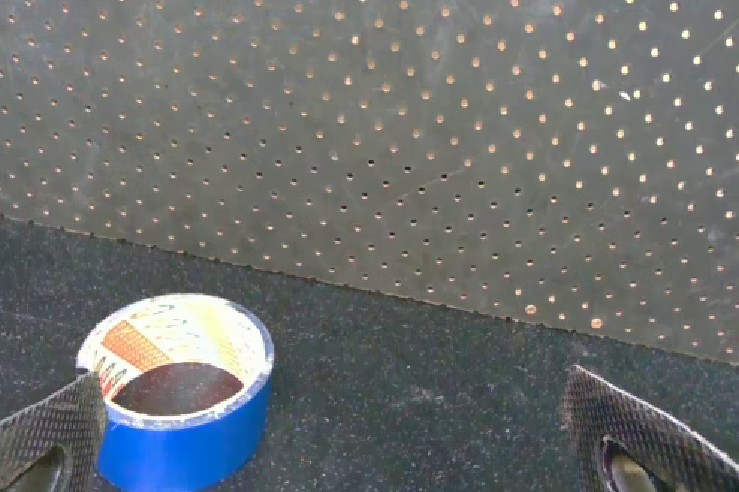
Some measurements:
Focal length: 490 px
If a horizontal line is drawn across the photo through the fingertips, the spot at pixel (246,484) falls below it.
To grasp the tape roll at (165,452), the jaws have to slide left.
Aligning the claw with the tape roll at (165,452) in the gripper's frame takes 75 millimetres to the left and 112 millimetres down.
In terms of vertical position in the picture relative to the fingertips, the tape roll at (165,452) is further down.
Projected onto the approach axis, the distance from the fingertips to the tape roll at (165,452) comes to 66 millimetres.
